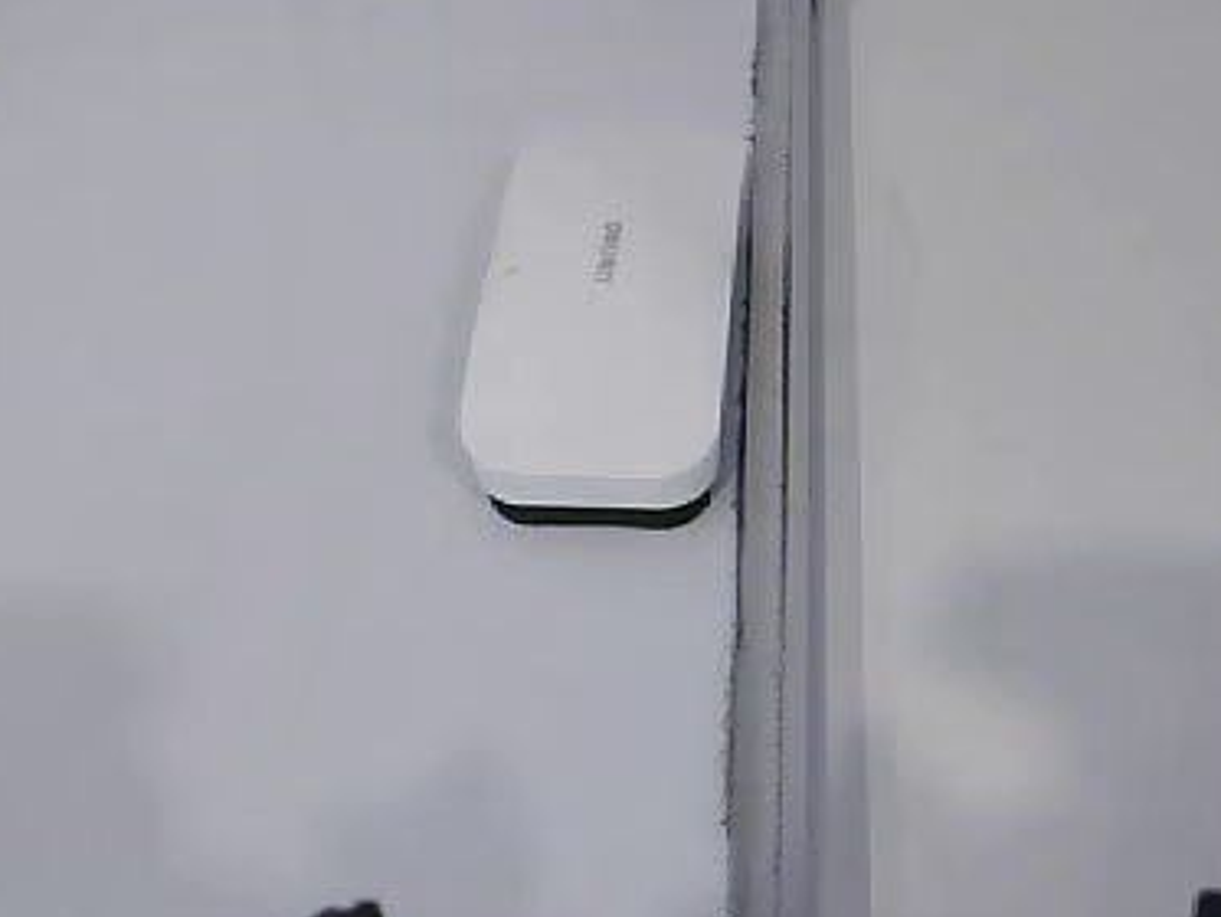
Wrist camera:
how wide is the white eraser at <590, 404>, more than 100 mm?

no

